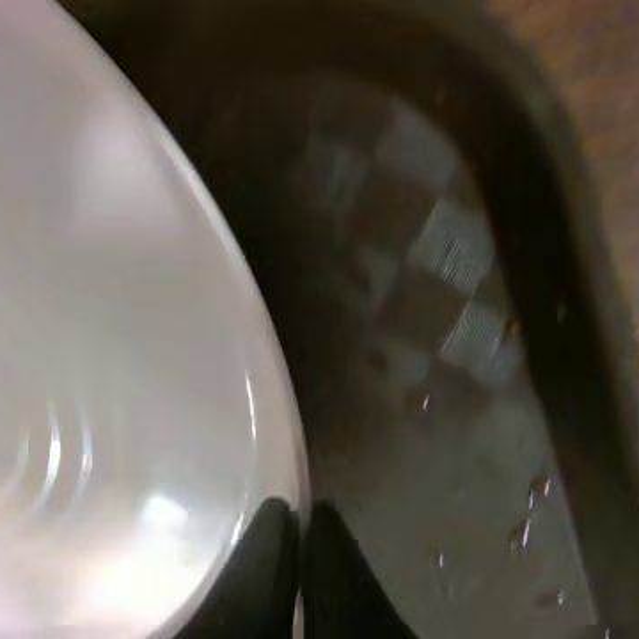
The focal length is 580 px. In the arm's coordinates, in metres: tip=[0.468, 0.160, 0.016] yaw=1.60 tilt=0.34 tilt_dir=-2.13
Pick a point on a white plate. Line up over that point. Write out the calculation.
White plate: pixel (4, 325)
Spot straight below the gripper: (330, 460)
Error right in the image ~ -0.067 m
Error up in the image ~ 0.026 m
Image right, in the arm's axes = (cos(yaw), sin(yaw)) = (cos(1.60), sin(1.60)) = (-0.029, 1.000)
Image up, in the arm's axes = (-sin(yaw), cos(yaw)) = (-1.000, -0.029)
Move = error right * image right + error up * image up = -0.067 * (-0.029, 1.000) + 0.026 * (-1.000, -0.029) = (-0.024, -0.068) m
Target = tip + move = (0.468, 0.160) + (-0.024, -0.068) = (0.444, 0.092) m
Length of the move = sqrt((-0.024)**2 + (-0.068)**2) = 0.072 m
Already lined up (within 0.02 m)? 0.072 >= 0.02, so no
